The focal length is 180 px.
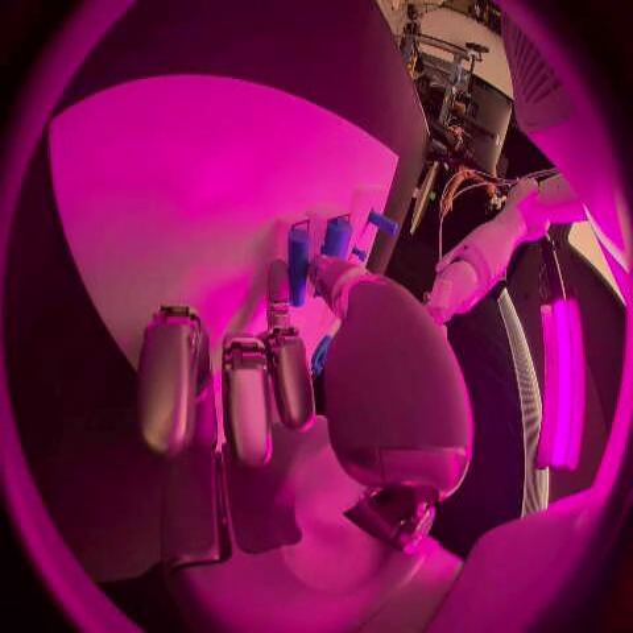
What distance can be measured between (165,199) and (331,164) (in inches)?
5.04

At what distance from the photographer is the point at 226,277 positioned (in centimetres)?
10.3

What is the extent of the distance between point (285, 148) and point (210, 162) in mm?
49

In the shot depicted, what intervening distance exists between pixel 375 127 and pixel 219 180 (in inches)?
7.39

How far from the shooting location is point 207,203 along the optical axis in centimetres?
7.2

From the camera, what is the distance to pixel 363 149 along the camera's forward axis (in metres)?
0.157

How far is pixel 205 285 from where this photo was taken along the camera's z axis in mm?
92

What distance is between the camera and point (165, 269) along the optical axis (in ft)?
0.223

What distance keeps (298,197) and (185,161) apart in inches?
3.27

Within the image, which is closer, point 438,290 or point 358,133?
point 358,133

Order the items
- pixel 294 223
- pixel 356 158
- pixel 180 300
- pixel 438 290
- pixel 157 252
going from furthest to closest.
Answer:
pixel 438 290 → pixel 356 158 → pixel 294 223 → pixel 180 300 → pixel 157 252

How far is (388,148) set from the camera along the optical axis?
0.668 ft

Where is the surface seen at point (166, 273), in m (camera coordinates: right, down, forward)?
(-0.071, -0.017, 0.069)

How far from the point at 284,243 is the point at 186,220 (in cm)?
7.4

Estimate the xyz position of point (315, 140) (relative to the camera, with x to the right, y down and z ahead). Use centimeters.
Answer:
(0.3, -10.2, 10.5)

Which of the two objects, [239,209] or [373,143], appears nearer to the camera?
[239,209]

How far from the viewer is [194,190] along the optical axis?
64 mm

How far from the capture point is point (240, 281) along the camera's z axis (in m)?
0.114

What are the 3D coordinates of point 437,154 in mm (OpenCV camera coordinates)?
(458, -471, 448)

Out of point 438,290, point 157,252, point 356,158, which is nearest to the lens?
point 157,252

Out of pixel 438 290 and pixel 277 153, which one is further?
pixel 438 290

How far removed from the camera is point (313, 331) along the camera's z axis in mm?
284

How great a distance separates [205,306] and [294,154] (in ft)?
0.320
